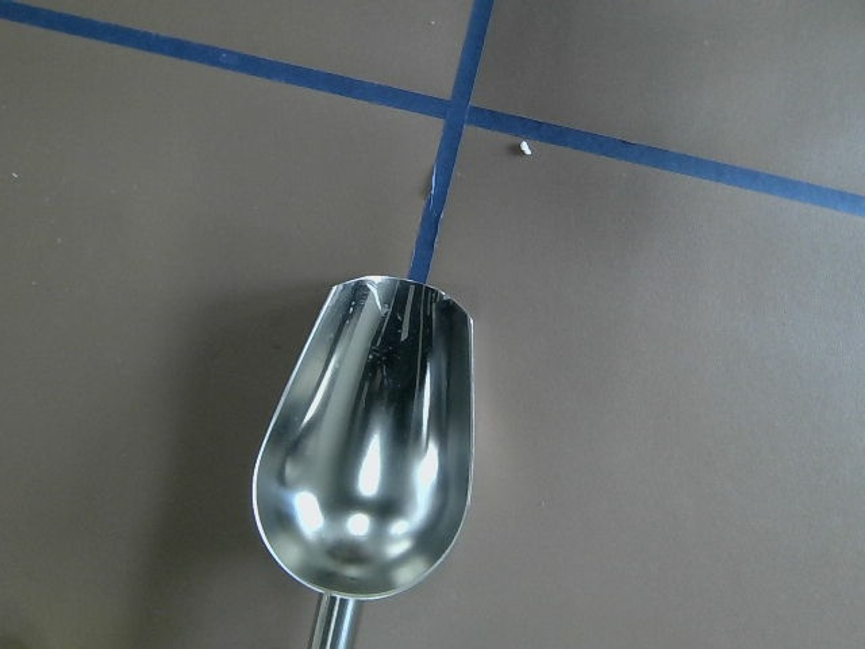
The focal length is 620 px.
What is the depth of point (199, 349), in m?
0.324
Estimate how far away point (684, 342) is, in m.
0.322
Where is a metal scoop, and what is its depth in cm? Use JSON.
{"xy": [361, 483], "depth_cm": 29.7}
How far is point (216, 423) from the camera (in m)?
0.324
